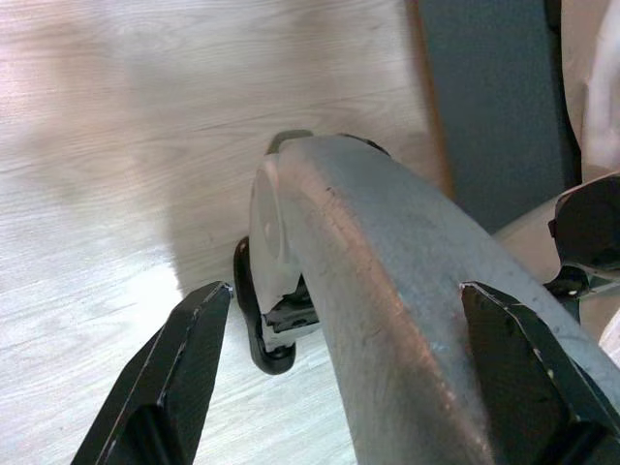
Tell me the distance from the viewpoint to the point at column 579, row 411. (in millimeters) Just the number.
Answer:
66
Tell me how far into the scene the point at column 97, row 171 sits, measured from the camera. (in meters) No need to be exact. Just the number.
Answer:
0.47
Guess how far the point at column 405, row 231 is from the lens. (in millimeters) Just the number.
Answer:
140
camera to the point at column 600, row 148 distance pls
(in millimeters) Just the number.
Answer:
398
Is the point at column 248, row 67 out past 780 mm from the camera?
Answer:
No.
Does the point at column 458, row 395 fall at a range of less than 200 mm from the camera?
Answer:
Yes.
